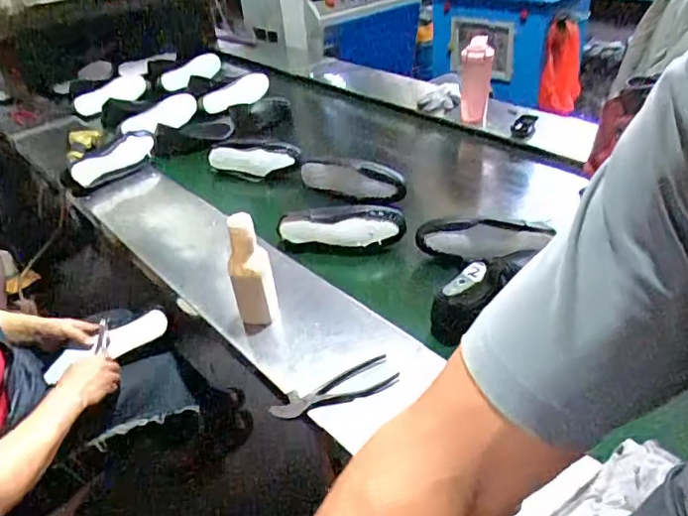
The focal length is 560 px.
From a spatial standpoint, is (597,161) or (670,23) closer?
(597,161)

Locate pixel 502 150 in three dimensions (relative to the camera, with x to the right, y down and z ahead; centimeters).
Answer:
(45.9, -31.2, 161.4)

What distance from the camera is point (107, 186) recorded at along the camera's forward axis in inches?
58.03

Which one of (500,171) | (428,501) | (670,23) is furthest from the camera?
(670,23)

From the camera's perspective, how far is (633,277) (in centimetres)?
25.3

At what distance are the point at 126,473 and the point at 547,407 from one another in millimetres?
1070

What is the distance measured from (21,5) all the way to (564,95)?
2201mm

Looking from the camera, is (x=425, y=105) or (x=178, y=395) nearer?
(x=178, y=395)

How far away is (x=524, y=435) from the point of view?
0.265 metres

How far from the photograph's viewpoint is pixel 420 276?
1129mm

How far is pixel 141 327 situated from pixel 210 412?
0.768 feet

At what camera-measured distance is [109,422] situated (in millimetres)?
1042

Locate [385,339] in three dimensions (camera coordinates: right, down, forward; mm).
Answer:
(71, 141, 960)

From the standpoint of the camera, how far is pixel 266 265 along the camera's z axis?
94.5cm

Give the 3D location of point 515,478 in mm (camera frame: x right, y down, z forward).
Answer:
(83, 107, 270)

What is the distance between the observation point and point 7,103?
2211 mm

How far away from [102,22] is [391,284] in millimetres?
1734

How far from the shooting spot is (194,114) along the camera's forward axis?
1.958 m

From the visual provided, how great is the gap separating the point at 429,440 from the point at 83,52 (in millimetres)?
2538

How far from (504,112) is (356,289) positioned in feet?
2.876

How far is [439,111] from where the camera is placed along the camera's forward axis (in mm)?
1826

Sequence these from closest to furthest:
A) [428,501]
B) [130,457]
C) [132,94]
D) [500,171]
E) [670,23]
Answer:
[428,501]
[130,457]
[500,171]
[670,23]
[132,94]

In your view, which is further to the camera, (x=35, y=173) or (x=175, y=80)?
(x=175, y=80)
